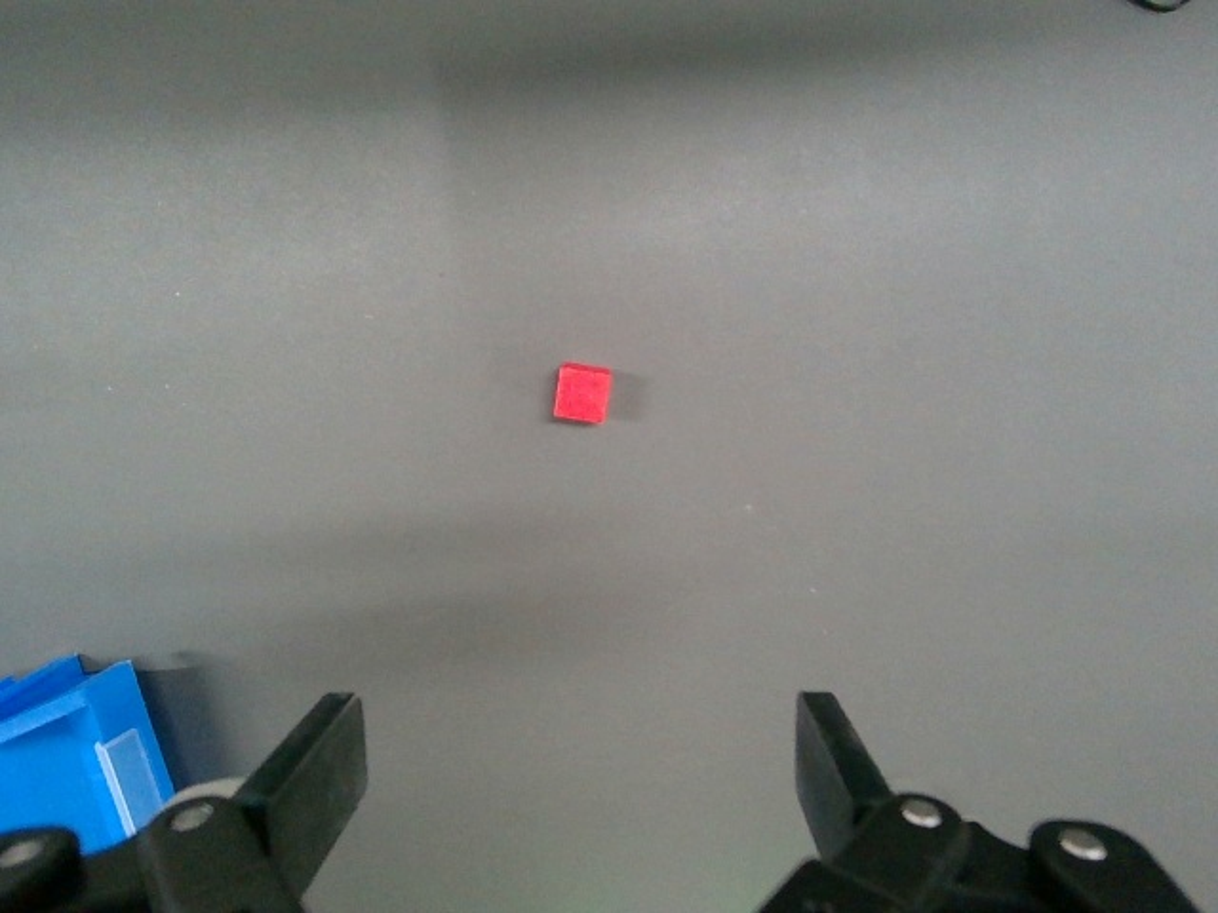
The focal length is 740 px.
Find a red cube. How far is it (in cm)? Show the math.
Pixel: (585, 396)
Opposite edges: (578, 423), (586, 366)
Size in the image = √((586 − 578)² + (423 − 366)²) = 58 px
Real size ≈ 4.1 cm
Depth = focal length × real size ÷ size in the image = 740 × 4.1 ÷ 58 = 52.3 cm
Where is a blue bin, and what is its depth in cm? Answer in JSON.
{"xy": [67, 752], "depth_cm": 58.6}
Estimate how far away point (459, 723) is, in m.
0.611
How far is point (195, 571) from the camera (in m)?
0.583
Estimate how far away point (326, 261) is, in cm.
53.3
